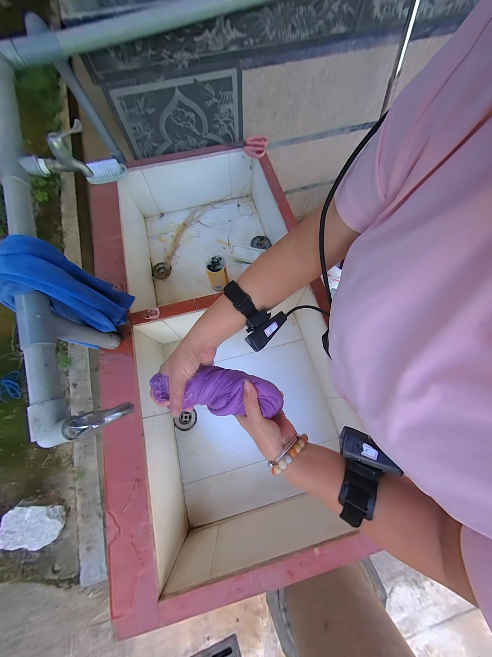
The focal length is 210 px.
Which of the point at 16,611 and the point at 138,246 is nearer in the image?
the point at 138,246

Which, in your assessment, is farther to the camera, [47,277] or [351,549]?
[351,549]

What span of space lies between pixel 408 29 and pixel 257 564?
1342 millimetres

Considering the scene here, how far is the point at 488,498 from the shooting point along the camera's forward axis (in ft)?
0.408

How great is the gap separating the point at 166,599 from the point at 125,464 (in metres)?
0.223

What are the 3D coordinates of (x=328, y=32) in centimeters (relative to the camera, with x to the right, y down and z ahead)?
(22.8, -82.1, 57.7)

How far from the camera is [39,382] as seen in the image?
275mm

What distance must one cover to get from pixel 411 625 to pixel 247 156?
2.150 m

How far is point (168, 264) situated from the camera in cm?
75.1

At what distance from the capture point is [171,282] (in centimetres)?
72.4

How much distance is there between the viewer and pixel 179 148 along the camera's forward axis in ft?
2.318

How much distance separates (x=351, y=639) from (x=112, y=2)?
4.767ft

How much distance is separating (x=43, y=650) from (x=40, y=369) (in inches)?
56.27

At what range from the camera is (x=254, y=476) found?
558mm

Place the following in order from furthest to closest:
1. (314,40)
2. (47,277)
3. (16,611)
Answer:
(16,611) → (314,40) → (47,277)

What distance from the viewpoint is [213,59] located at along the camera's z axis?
0.559m

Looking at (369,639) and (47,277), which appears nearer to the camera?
(47,277)

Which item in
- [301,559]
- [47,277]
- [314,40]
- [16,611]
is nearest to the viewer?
[47,277]

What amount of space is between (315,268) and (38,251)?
409 mm

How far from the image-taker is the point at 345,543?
37.6 centimetres

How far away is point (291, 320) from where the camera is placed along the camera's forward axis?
0.691m

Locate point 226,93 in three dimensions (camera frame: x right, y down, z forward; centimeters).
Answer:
(-5.8, -71.3, 63.1)

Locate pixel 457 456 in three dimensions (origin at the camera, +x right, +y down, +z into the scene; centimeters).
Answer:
(13.7, 8.3, 13.5)
